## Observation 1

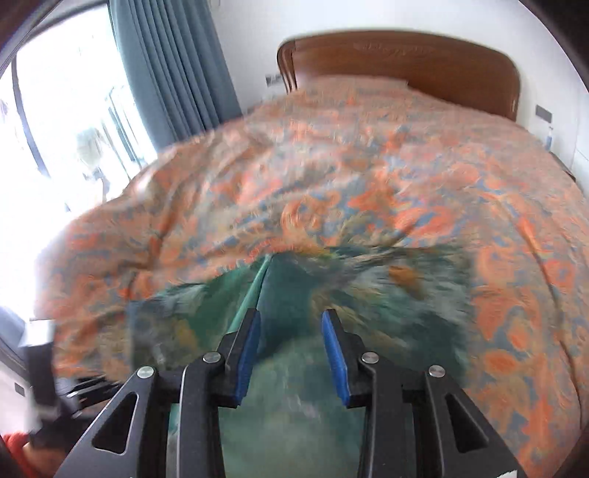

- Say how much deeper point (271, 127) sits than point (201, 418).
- 29.6 in
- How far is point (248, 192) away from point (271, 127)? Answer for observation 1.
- 21.4 in
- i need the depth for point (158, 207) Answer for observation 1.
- 17.4 in
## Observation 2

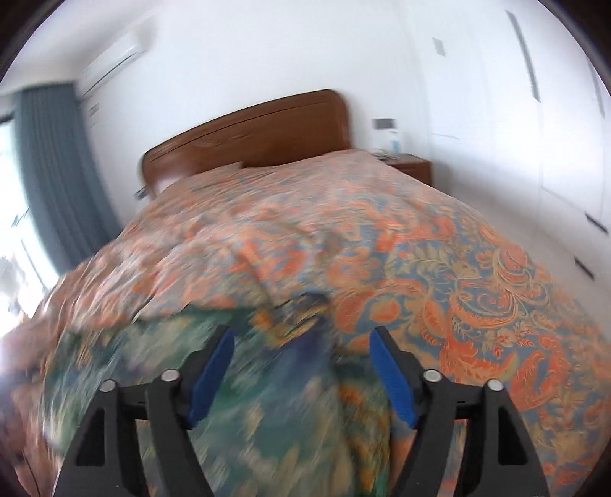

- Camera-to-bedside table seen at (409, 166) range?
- 58.1 in
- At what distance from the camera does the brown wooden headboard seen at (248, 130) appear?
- 60.5 in
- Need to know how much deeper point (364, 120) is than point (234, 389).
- 56.0 in
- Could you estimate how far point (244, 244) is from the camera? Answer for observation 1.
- 12.5 in
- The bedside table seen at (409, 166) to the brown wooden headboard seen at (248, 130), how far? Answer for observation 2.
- 47.6 in
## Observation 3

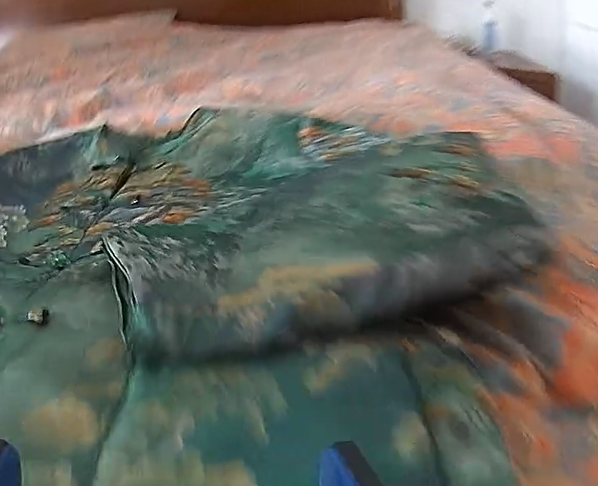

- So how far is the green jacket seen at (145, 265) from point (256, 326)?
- 3.2 in
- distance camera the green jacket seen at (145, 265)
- 11.0 in
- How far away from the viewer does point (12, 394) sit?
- 8.4 in
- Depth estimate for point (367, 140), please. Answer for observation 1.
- 21.3 in
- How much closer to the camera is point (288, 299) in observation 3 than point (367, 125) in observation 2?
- 53.9 in
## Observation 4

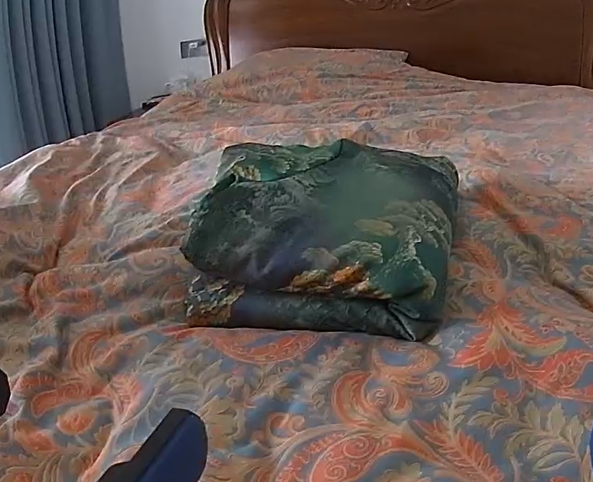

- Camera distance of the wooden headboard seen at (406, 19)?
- 71.3 in
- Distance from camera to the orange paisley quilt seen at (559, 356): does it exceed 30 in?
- no
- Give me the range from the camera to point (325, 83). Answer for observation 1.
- 41.3 in
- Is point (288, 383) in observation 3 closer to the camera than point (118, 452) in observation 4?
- yes
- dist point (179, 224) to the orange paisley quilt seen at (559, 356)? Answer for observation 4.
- 20.7 in
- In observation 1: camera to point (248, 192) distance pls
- 16.4 in
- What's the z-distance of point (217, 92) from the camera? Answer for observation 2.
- 57.4 in
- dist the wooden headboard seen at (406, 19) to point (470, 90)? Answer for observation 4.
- 20.1 in
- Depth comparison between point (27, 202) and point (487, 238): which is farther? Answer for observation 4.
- point (27, 202)
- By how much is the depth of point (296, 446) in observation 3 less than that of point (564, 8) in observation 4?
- 55.1 in
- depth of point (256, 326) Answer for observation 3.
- 9.4 in
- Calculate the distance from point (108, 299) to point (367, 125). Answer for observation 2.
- 78.0 in
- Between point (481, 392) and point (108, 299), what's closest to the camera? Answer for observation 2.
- point (481, 392)
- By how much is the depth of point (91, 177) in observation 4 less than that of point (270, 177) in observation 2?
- 14.7 in
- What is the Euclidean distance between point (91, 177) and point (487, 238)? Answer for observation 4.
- 29.4 in
